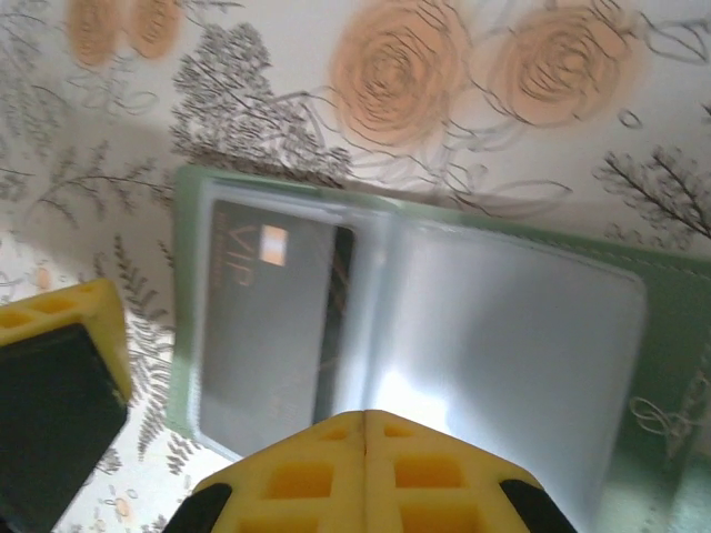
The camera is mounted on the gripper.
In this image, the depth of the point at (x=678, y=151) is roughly 8.9 centimeters.
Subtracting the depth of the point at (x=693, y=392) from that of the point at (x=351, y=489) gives -3.0 centimeters.
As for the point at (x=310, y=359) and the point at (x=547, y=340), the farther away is the point at (x=310, y=359).
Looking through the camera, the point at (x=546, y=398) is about 10.7 centimeters away.
